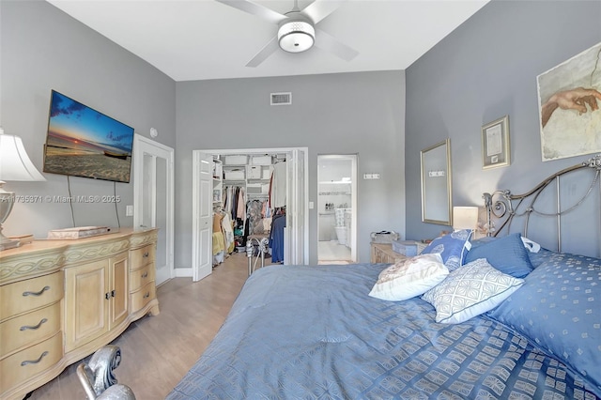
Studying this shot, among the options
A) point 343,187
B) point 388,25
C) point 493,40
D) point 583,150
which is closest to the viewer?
point 583,150

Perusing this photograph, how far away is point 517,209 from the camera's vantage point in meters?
1.78

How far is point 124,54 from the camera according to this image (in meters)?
2.83

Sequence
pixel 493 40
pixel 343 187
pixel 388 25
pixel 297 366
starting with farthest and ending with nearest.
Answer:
pixel 343 187 > pixel 388 25 > pixel 493 40 > pixel 297 366

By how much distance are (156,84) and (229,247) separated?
3179 mm

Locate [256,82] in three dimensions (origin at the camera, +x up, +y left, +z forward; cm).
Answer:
(178, 66, 368)

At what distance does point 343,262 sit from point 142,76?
4.19m

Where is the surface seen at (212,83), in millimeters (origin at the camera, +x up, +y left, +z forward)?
(1790, 1344, 3723)

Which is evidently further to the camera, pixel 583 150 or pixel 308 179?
pixel 308 179

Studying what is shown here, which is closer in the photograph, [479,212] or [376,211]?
[479,212]

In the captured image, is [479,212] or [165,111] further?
[165,111]

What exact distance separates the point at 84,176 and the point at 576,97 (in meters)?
3.76

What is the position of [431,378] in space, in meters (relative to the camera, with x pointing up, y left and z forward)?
(-0.53, -0.39, 0.72)

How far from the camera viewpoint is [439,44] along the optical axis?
9.04 ft

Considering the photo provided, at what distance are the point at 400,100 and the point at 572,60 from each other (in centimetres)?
217

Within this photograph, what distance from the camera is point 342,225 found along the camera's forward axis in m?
6.83

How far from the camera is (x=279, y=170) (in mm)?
4738

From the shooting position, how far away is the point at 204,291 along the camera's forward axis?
10.5 ft

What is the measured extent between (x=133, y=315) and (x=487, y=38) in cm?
403

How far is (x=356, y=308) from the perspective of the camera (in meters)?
1.20

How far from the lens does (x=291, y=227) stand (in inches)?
144

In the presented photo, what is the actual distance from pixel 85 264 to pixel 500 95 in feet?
11.3

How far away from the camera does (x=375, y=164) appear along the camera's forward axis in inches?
141
